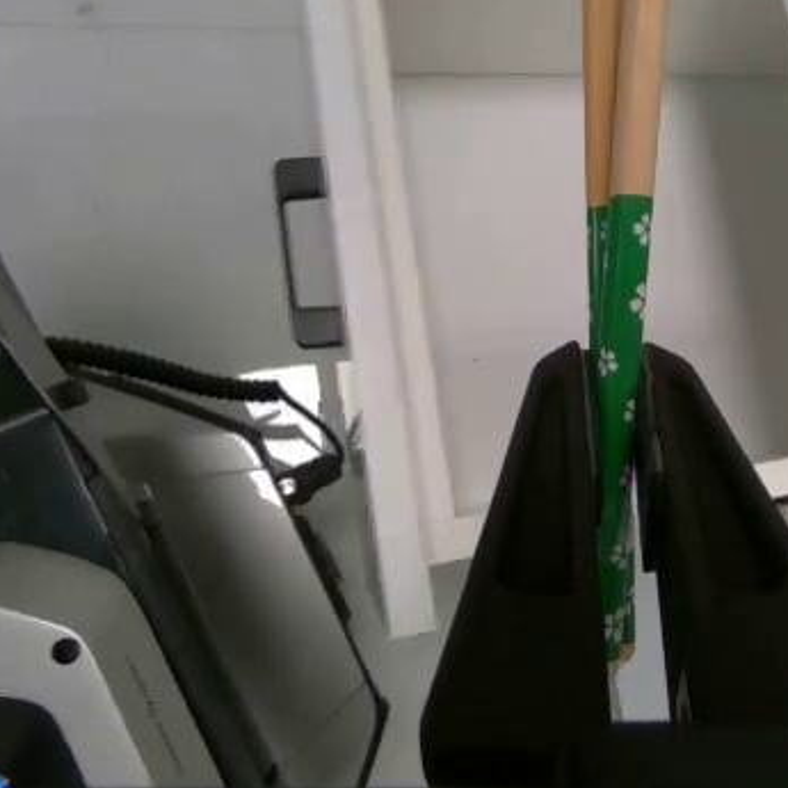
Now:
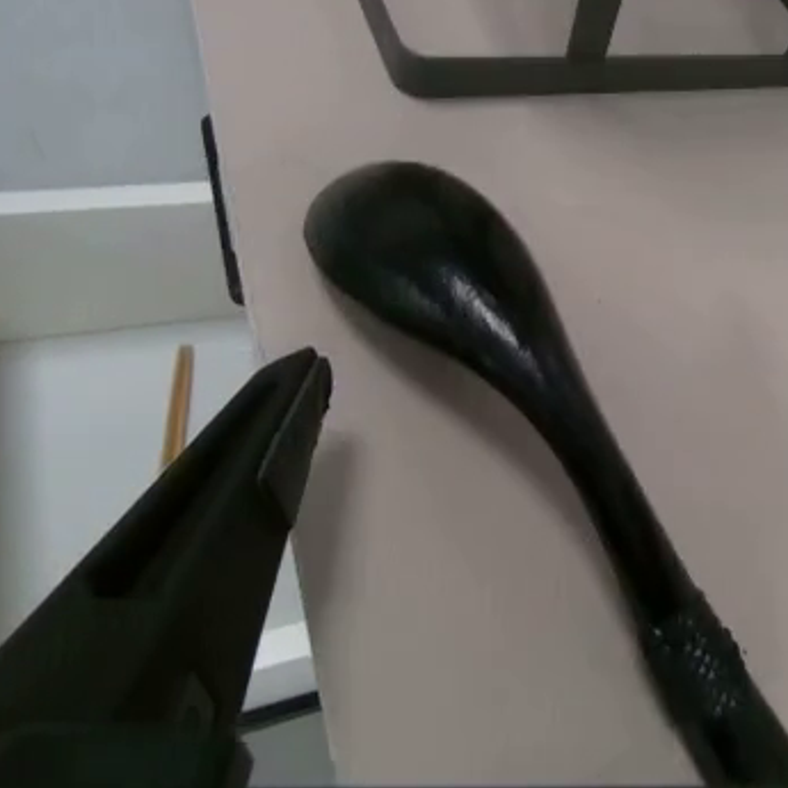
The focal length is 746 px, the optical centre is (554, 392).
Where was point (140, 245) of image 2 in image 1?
out of view
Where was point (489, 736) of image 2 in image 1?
out of view
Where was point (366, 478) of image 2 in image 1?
out of view
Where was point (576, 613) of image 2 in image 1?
out of view
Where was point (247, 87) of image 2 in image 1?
out of view
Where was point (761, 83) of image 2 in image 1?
out of view
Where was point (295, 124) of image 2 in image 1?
out of view
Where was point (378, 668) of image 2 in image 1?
out of view
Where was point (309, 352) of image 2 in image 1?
on the gripper
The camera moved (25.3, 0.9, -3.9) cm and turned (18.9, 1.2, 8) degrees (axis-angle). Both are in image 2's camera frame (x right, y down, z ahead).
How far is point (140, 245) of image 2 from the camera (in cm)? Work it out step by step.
Match in image 1: out of view, so can't triangulate
Depth ≈ 50.3 cm
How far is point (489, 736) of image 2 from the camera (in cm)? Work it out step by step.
Match in image 1: out of view, so can't triangulate
Depth ≈ 12.2 cm
